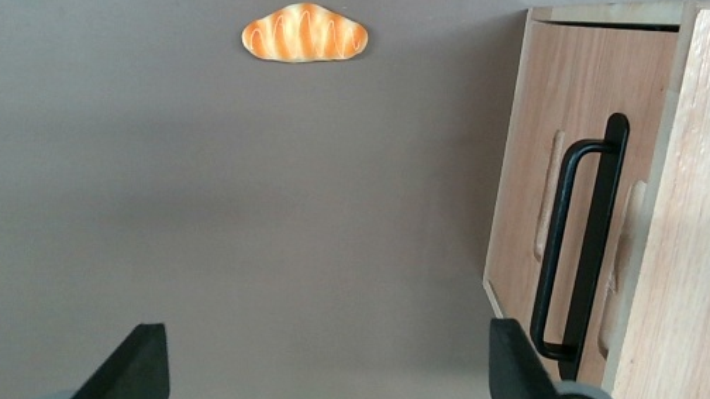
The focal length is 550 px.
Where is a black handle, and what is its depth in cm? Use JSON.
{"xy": [610, 148], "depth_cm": 37.0}
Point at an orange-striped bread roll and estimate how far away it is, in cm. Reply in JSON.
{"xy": [303, 33], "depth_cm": 58.0}
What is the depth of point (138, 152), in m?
0.64
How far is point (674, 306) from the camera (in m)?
0.33
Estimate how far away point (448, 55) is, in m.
0.62
